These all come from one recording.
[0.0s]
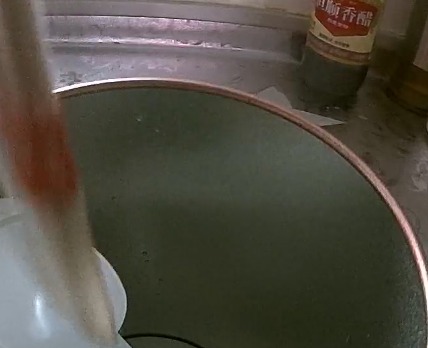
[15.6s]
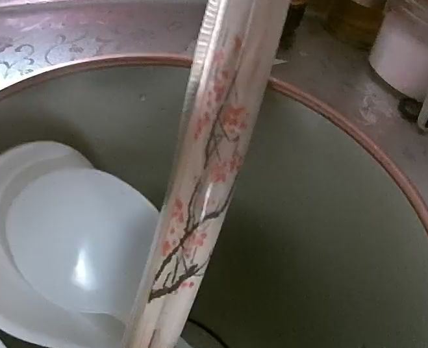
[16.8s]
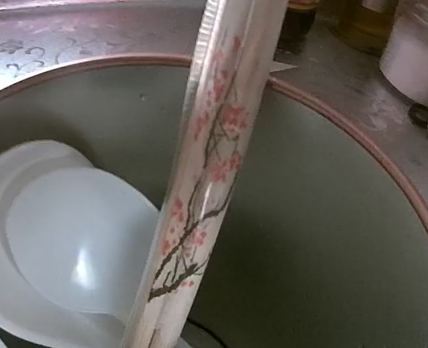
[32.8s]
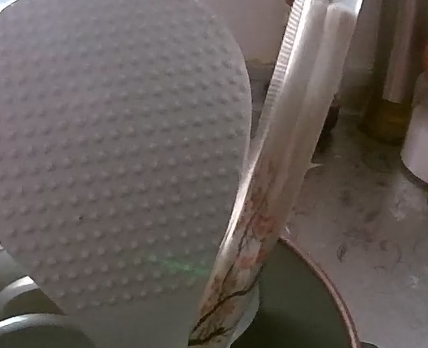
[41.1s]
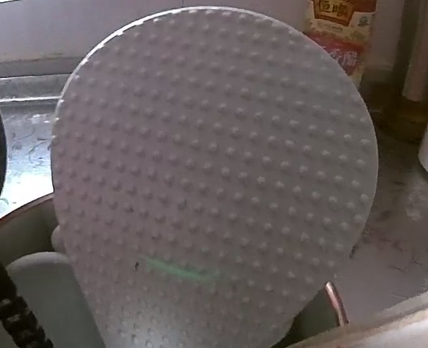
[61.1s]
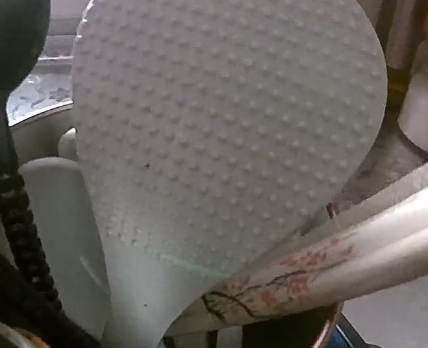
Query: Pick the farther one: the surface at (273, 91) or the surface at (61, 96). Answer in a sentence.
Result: That's the surface at (61, 96).
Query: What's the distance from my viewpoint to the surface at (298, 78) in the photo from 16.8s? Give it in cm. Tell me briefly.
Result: 31.9 cm.
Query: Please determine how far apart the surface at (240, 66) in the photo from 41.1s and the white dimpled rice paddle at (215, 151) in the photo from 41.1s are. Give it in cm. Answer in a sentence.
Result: I'd say 1.7 cm.
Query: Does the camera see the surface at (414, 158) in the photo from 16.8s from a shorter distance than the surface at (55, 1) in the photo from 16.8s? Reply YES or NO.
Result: YES
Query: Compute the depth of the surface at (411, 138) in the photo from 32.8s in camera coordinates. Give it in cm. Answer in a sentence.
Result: It's roughly 35.8 cm from the lens.
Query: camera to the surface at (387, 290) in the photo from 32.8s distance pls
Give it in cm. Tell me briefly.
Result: Looks like 25.8 cm.
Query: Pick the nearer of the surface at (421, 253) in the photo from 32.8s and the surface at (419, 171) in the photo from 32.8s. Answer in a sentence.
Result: The surface at (421, 253) in the photo from 32.8s is closer to the camera.
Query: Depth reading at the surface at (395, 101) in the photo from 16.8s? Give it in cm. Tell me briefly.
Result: 32.8 cm from the camera.
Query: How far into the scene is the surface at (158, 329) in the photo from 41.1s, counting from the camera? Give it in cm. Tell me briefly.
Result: 8.9 cm.
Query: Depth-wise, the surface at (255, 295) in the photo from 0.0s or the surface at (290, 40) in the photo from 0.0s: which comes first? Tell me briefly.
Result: The surface at (255, 295) in the photo from 0.0s, it seems.
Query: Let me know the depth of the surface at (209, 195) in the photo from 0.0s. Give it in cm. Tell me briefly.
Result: Close to 12.7 cm.
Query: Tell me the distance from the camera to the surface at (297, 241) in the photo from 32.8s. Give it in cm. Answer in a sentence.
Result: That's 29.3 cm.
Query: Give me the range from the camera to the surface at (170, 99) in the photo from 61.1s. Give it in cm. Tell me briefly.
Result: Approximately 8.4 cm.
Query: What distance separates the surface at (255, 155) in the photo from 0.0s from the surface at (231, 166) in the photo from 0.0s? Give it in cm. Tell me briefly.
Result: Close to 0.9 cm.
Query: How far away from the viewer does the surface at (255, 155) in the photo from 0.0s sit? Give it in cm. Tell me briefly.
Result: Roughly 11.8 cm.
